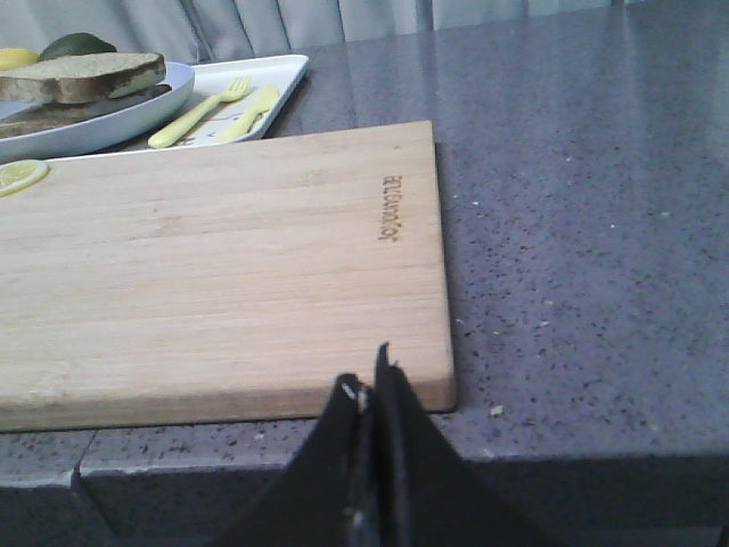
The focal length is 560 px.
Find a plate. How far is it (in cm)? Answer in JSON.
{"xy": [89, 136], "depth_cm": 43.1}
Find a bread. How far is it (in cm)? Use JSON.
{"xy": [74, 79], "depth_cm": 42.8}
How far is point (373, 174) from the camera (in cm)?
31.7
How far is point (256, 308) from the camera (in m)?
0.225
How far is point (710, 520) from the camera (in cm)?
17.3
